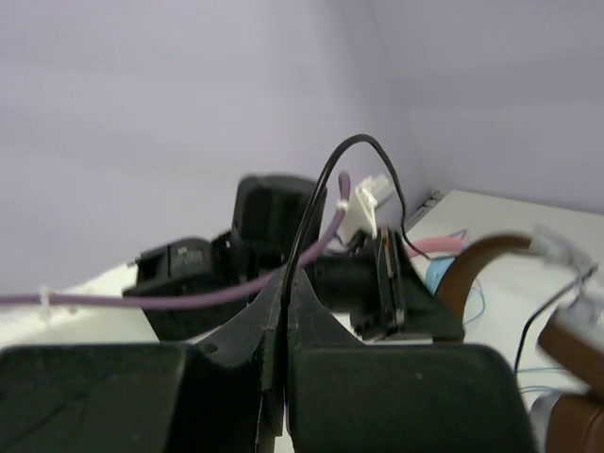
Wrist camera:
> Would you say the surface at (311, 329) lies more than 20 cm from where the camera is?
no
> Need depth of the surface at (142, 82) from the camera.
54.8 cm
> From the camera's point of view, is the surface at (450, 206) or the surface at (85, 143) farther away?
the surface at (450, 206)
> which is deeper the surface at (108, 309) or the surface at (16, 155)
the surface at (16, 155)
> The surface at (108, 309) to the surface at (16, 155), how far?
36.0 cm
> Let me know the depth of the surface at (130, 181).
57.2 cm
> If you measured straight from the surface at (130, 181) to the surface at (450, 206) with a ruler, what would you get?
65.8 cm
